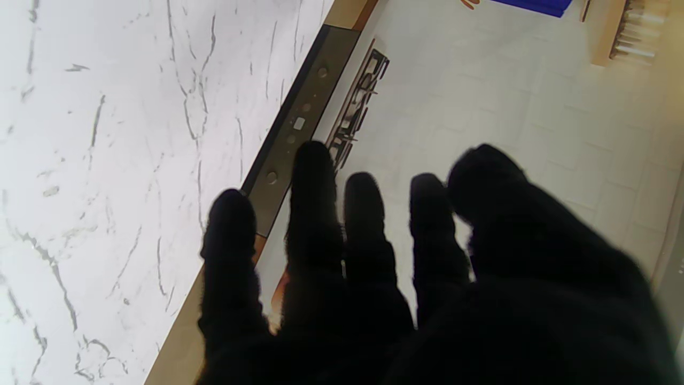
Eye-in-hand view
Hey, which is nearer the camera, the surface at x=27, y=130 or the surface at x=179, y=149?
the surface at x=27, y=130
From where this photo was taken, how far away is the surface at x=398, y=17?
about 56.0 centimetres
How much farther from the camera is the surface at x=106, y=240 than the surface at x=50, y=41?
about 9.7 centimetres
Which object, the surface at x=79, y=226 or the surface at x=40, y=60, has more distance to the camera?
the surface at x=79, y=226
